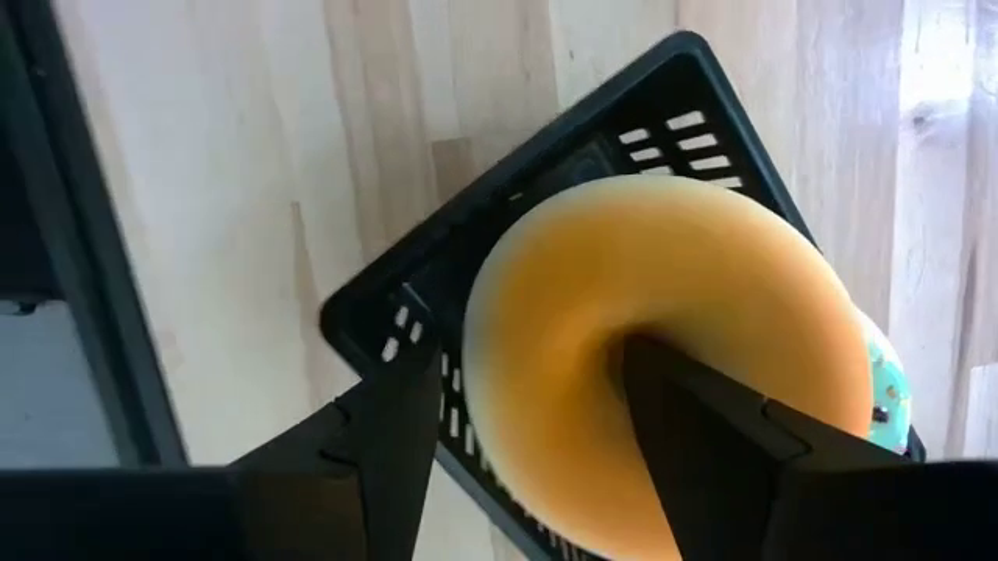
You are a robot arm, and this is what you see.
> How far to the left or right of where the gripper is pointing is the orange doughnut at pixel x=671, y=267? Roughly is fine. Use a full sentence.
Relative to the jaws, the side-to-side position of the orange doughnut at pixel x=671, y=267 is 2 cm right.
